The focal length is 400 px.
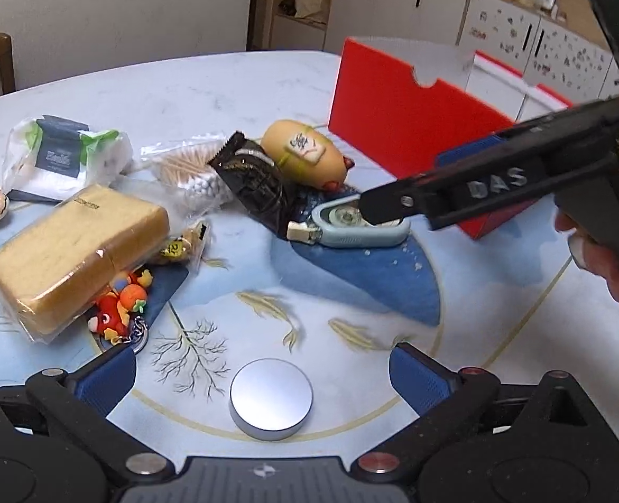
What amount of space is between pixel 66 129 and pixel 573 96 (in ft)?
6.498

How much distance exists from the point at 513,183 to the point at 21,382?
0.250 m

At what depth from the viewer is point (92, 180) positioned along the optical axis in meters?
0.254

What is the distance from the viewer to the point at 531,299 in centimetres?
27.9

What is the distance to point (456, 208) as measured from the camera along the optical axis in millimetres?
166

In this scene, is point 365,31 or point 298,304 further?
point 365,31

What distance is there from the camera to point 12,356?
16.6 cm

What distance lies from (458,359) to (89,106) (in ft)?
1.473

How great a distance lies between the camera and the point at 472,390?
0.086 m

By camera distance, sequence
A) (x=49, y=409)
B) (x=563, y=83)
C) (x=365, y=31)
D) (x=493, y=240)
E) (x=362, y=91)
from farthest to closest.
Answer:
(x=365, y=31), (x=563, y=83), (x=362, y=91), (x=493, y=240), (x=49, y=409)

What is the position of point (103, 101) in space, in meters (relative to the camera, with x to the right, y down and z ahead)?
(-0.241, -0.182, 0.402)

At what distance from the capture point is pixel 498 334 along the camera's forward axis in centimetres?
24.6

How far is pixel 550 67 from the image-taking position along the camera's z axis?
1482 mm

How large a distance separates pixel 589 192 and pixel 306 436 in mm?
176

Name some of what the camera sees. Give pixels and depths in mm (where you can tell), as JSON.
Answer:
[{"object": "round silver disc", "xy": [271, 397], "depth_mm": 175}, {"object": "wrapped yellow sponge", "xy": [76, 254], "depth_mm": 182}, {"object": "white-green packet", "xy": [66, 154], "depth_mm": 254}, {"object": "red-orange keychain toy", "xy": [122, 307], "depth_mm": 197}, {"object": "dispenser", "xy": [360, 228]}]

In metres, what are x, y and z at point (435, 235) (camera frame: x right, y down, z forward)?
(0.104, -0.013, 0.314)

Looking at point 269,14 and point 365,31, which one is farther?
point 269,14

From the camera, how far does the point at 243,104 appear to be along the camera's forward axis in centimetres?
43.6
